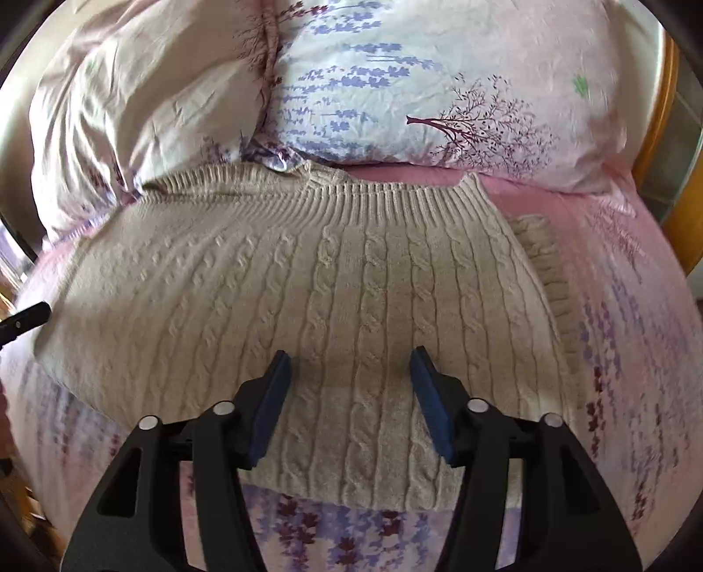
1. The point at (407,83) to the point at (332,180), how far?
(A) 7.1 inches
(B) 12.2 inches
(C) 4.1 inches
(C)
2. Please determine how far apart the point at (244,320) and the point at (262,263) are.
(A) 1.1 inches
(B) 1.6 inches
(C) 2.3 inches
(B)
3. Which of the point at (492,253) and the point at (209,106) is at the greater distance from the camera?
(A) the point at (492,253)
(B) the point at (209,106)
(B)
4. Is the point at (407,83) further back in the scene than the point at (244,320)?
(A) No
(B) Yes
(B)
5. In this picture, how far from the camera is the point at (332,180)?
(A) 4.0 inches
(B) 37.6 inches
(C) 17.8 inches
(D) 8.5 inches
(D)
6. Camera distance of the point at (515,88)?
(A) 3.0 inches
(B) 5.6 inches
(B)
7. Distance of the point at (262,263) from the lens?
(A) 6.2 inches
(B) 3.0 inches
(A)
